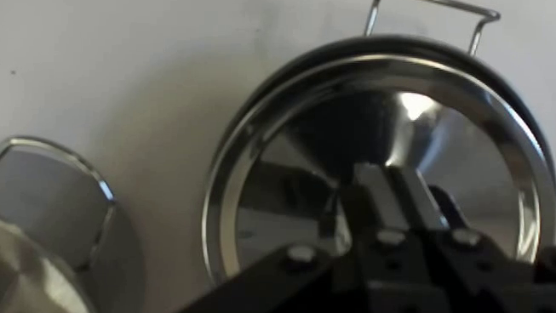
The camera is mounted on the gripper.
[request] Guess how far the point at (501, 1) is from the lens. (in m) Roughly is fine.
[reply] 0.20m.
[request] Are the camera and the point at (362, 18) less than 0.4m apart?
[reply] Yes.
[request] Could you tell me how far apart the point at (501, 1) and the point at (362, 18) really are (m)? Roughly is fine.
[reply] 0.05m.
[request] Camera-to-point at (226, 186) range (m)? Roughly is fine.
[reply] 0.19m.
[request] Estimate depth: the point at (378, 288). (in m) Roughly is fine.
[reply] 0.11m.
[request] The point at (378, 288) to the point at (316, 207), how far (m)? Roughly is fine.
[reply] 0.08m.
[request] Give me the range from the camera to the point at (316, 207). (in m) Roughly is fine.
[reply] 0.19m.
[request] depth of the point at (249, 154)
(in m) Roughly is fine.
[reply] 0.18m.
